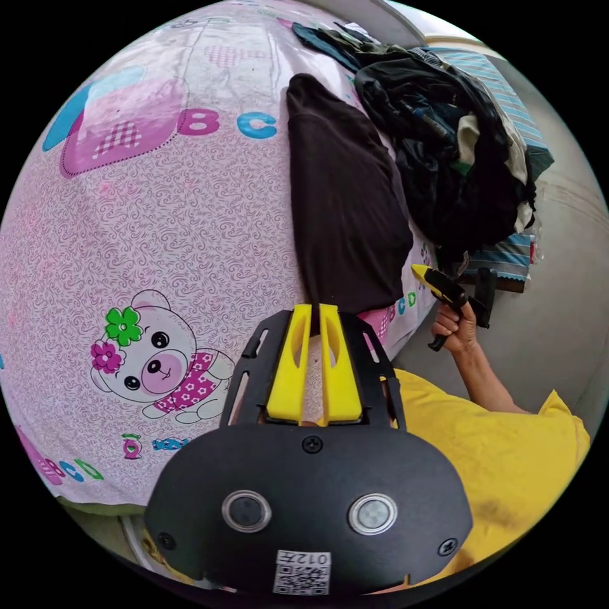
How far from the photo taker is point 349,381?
0.073 m

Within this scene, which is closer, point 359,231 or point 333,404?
point 333,404

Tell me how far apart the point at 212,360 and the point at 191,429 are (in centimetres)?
9.6

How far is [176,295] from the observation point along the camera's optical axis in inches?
5.24

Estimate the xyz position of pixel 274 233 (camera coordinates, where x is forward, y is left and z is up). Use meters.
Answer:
(0.175, 0.034, 0.080)

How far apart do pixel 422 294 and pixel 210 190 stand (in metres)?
0.658

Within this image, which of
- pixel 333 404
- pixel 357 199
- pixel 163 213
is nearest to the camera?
pixel 333 404

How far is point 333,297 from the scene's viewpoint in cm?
24.0

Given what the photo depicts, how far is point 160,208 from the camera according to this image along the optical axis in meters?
0.107

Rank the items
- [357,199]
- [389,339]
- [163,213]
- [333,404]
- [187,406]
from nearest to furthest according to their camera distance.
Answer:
[333,404] < [163,213] < [187,406] < [357,199] < [389,339]

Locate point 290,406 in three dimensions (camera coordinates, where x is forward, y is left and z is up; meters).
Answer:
(0.064, 0.006, -0.038)

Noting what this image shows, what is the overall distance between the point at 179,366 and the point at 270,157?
0.238m

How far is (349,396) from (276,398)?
3.0 centimetres

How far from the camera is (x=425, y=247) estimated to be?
559 millimetres

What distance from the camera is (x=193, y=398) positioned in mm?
152

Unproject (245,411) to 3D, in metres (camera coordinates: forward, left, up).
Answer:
(0.060, 0.024, -0.039)

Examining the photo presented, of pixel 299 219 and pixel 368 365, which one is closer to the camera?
pixel 368 365

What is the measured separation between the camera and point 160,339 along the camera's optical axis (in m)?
0.128

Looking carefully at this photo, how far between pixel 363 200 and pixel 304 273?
150 mm

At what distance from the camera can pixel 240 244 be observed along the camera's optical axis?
0.523ft

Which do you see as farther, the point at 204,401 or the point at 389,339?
the point at 389,339

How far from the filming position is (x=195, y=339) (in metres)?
0.150

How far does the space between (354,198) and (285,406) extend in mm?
255
